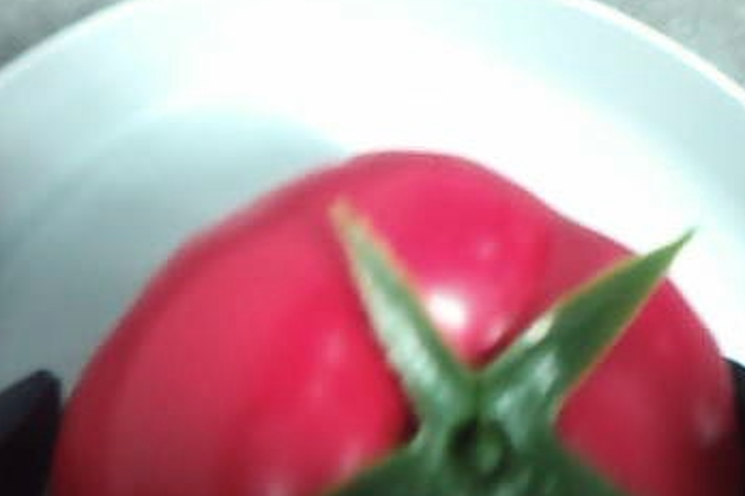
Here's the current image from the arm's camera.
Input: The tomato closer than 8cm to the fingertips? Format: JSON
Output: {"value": true}
